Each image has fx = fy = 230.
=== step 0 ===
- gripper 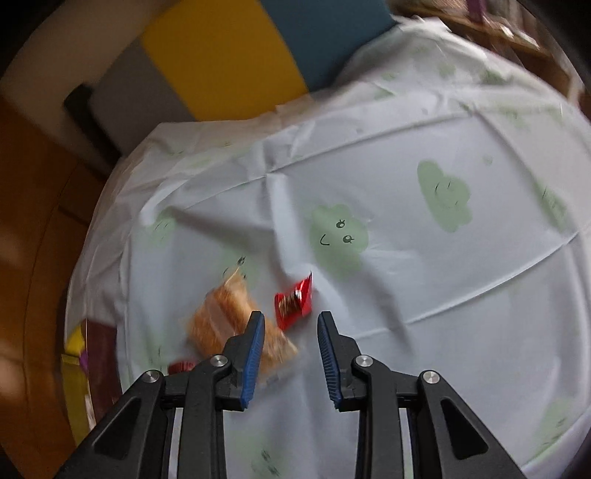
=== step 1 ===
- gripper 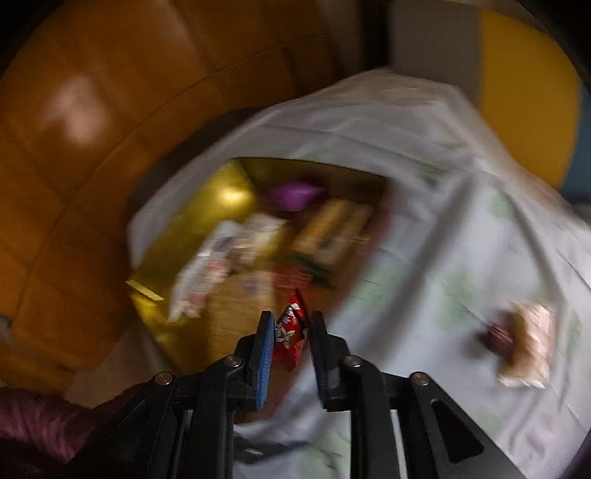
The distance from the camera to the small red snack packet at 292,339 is 5.4 in.
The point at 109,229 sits 28.2 in from the camera.
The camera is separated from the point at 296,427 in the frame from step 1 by 6.0 in.
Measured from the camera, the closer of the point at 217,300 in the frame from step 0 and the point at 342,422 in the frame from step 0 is the point at 342,422 in the frame from step 0.
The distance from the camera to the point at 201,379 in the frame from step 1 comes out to 2.7 in.
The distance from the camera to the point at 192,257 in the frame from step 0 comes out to 7.8 in.
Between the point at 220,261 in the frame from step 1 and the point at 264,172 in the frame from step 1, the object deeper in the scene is the point at 264,172 in the frame from step 1.
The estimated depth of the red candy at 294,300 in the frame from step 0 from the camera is 5.2 in.
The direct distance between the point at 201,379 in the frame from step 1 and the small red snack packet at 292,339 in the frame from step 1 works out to 3.0 in.
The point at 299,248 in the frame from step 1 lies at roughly 8.6 in from the camera.
